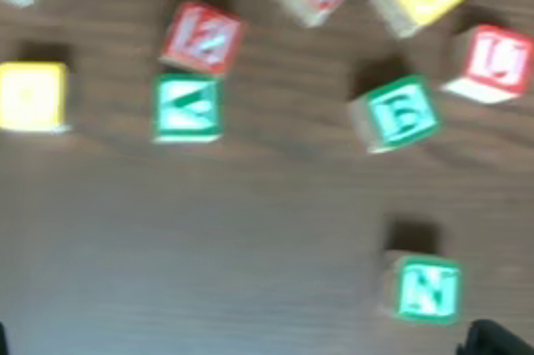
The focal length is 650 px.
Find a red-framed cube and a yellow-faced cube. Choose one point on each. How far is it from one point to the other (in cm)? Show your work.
Red-framed cube: pixel (205, 32), depth ≈ 31.4 cm
Yellow-faced cube: pixel (28, 82), depth ≈ 30.5 cm
Gap in the image plane ≈ 8.7 cm
Depth gap = 31.4 − 30.5 = 0.9 cm
Total distance = √(gap in the image plane² + depth gap²) = √(8.7² + 0.9²) = 8.7 cm
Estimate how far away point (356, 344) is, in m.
0.34
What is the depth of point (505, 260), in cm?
34.4
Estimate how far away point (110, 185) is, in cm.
33.4
